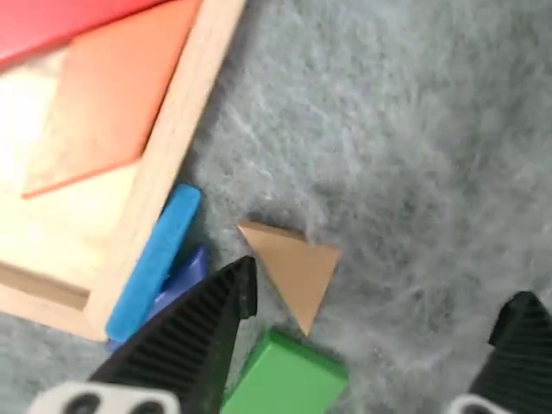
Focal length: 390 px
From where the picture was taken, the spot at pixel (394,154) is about thirteen centimetres away.
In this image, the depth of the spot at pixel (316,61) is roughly twelve centimetres.
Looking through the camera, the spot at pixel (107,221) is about twelve centimetres away.
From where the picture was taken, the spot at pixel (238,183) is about thirteen centimetres away.
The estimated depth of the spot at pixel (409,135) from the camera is thirteen centimetres.
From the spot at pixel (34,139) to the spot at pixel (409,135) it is twelve centimetres.
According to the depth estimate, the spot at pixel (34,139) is twelve centimetres from the camera.
